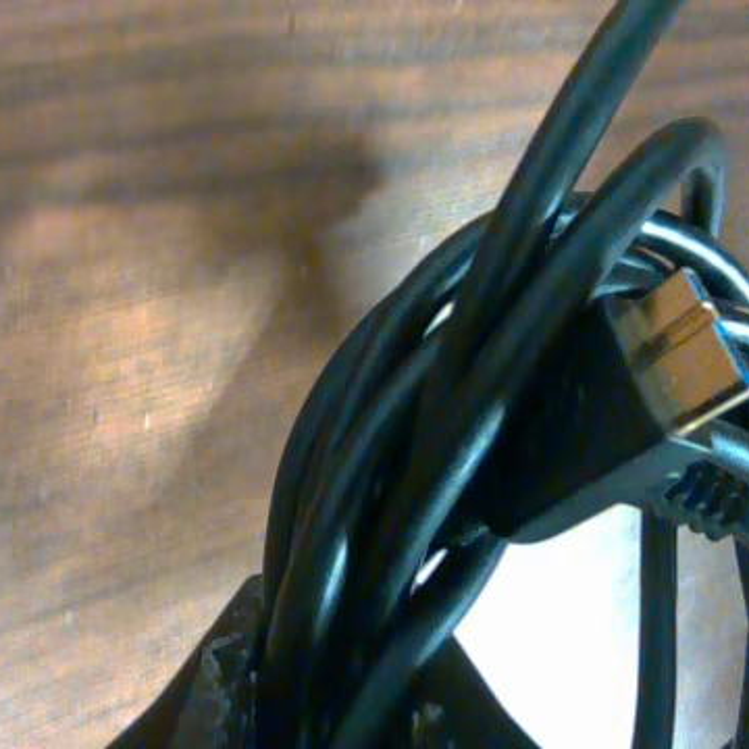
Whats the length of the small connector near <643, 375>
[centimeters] I'd guess 3.5 centimeters.
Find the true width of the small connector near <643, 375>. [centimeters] It's about 1.9 centimeters across.
